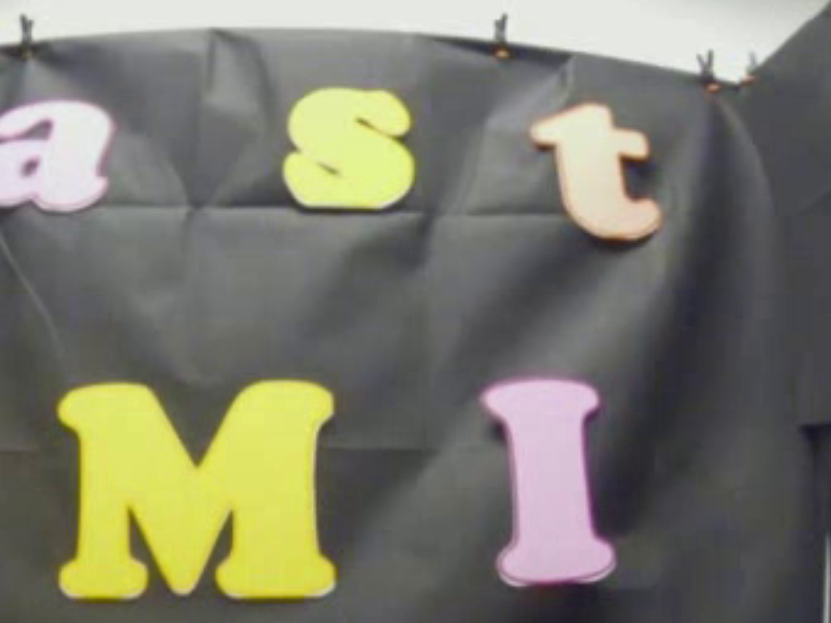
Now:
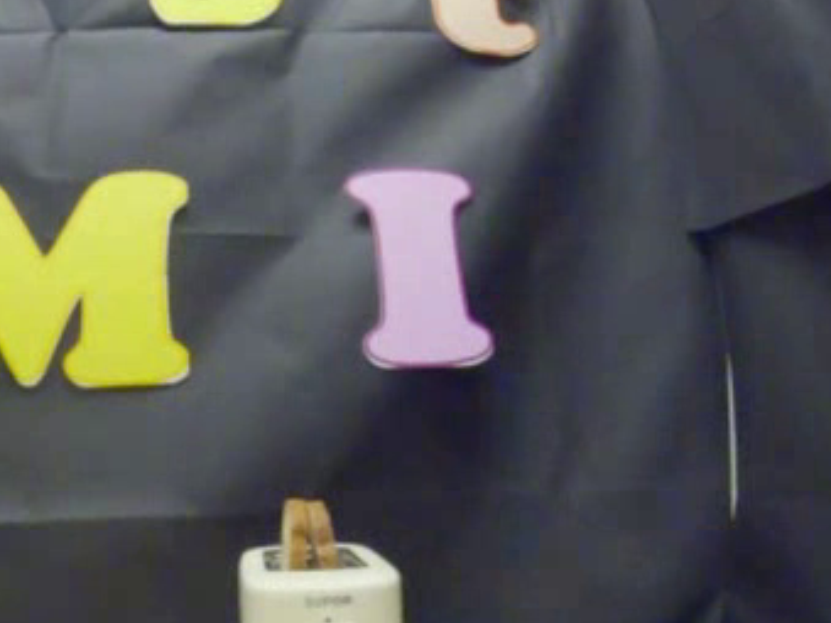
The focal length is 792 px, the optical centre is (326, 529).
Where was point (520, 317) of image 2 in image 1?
[639, 523]
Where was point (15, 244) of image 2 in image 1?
[167, 451]
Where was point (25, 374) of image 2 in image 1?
[179, 582]
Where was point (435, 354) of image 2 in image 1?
[562, 571]
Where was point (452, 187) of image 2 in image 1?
[582, 397]
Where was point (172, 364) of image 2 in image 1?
[319, 579]
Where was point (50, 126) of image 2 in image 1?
[194, 321]
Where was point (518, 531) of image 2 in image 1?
out of view
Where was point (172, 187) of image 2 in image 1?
[318, 399]
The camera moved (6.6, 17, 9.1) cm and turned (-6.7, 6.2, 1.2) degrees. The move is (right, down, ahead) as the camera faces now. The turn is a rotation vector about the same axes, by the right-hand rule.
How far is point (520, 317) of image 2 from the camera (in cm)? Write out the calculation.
In image 1: (639, 523)
Lens distortion: too large to triangulate
Estimated depth ≈ 95.5 cm
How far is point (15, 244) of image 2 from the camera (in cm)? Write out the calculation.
In image 1: (167, 451)
Lens distortion: too large to triangulate
Estimated depth ≈ 84.7 cm
